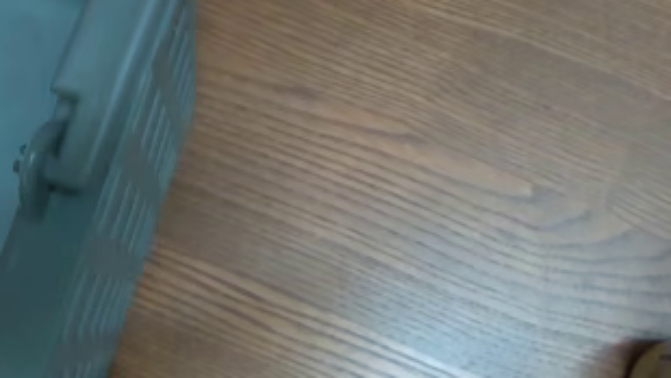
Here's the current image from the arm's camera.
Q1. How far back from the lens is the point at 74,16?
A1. Around 0.43 m.

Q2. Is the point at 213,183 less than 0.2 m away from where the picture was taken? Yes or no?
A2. No.

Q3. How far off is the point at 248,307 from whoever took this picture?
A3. Around 0.41 m.

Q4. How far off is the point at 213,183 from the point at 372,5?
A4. Around 0.15 m.

